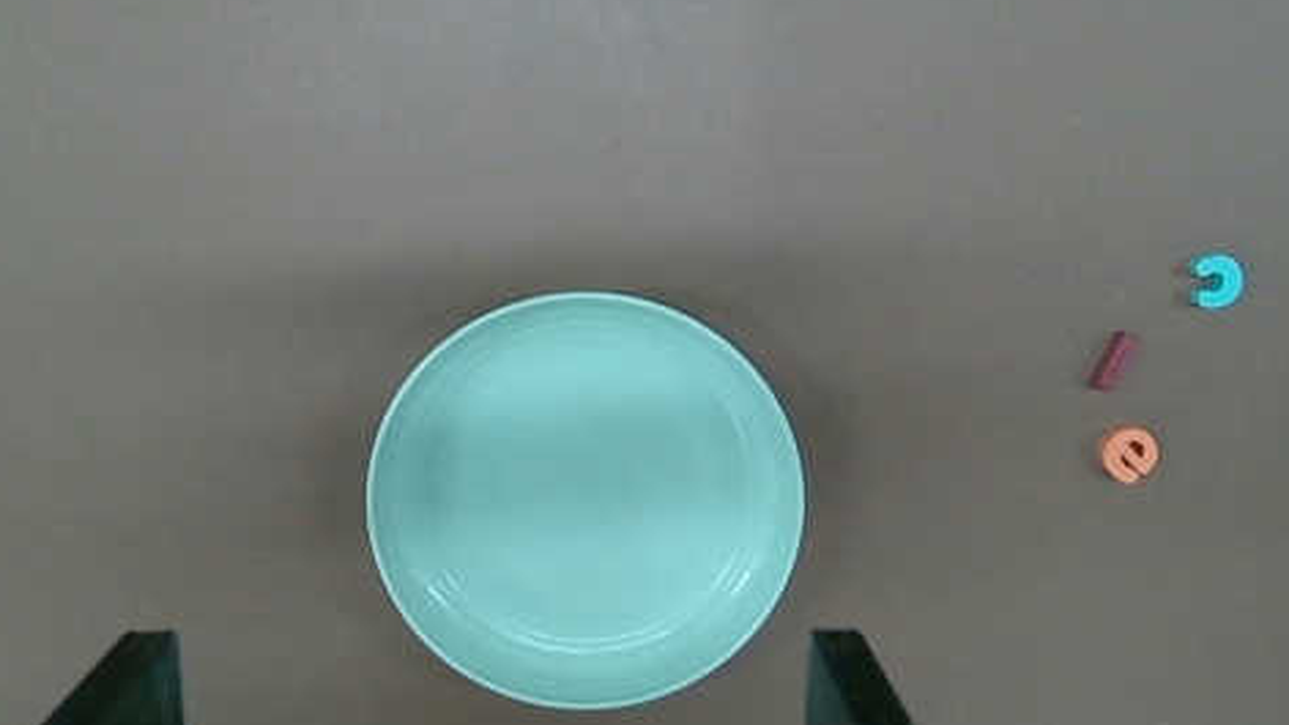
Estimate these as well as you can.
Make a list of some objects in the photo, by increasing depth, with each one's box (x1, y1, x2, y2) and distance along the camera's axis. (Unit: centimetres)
- orange plastic piece: [1100, 427, 1160, 484], 49.5 cm
- turquoise plate: [367, 293, 805, 709], 49.7 cm

